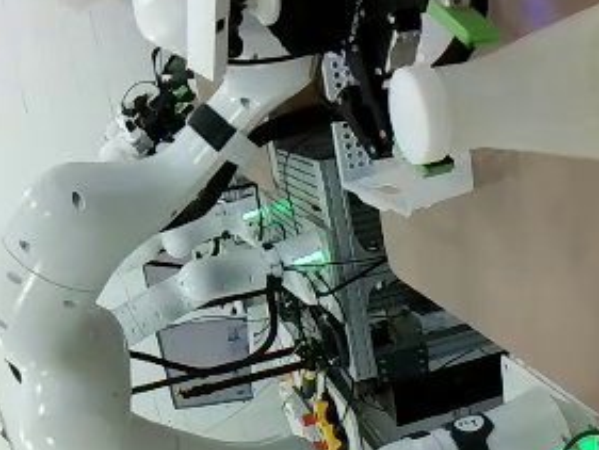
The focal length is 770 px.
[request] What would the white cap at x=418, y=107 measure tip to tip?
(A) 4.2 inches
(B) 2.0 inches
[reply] (B)
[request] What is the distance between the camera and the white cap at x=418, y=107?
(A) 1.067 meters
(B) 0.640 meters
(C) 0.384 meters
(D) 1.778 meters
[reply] (C)
